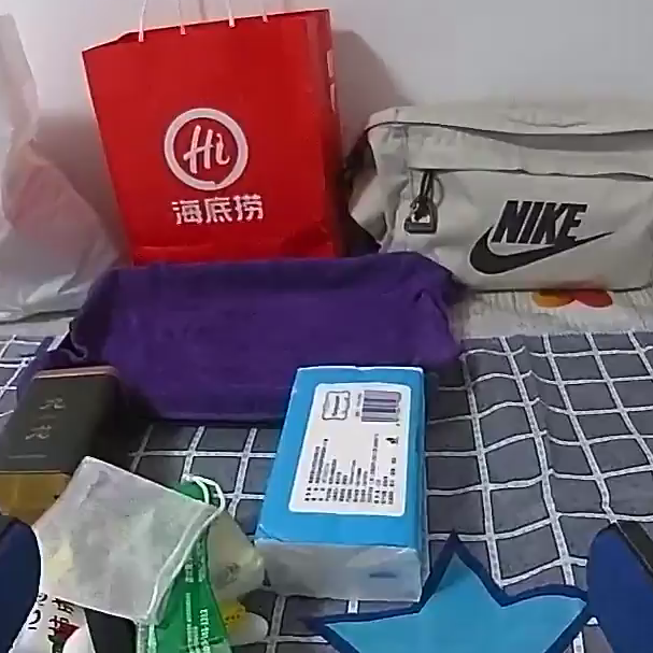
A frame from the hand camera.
> If someone claimed the grey Nike bag seen at (507,193) is smaller than the blue tissue pack, would they be in error?
yes
> Would a photo of the blue tissue pack taken from the same distance as one of the grey Nike bag seen at (507,193) show it smaller?
yes
> Does hugging the right side of the frame give less or more clearance from the red paper bag seen at (214,115) than hugging the left side?
more
> For someone looking through this camera's viewfinder, is the purple cloth tray seen at (208,343) on their left or right?
left
